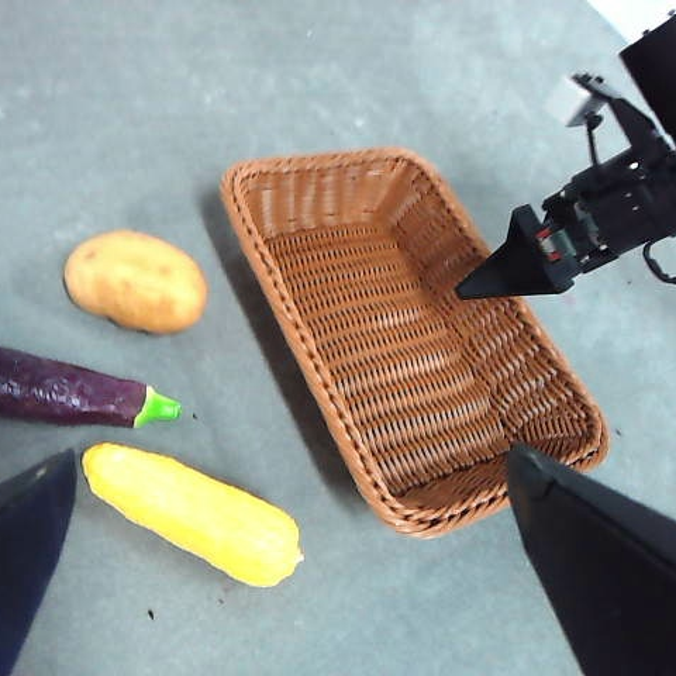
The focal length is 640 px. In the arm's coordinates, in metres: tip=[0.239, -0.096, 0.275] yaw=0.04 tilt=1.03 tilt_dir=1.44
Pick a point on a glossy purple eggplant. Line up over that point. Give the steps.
Glossy purple eggplant: at (9, 382)
Going straight down, the gripper lands: below the image
Error right in the image: about -0.106 m
Error up in the image: about 0.143 m
Image right, in the arm's axes = (cos(yaw), sin(yaw)) = (cos(0.04), sin(0.04)) = (0.999, 0.040)
Image up, in the arm's axes = (-sin(yaw), cos(yaw)) = (-0.040, 0.999)
Move = error right * image right + error up * image up = -0.106 * (0.999, 0.040) + 0.143 * (-0.040, 0.999) = (-0.112, 0.139) m
New position = tip + move = (0.239, -0.096) + (-0.112, 0.139) = (0.127, 0.043) m
Distance to move = sqrt((-0.112)^2 + 0.139^2) = 0.179 m
Already lined up (within 0.02 m)? 0.179 >= 0.02, so no
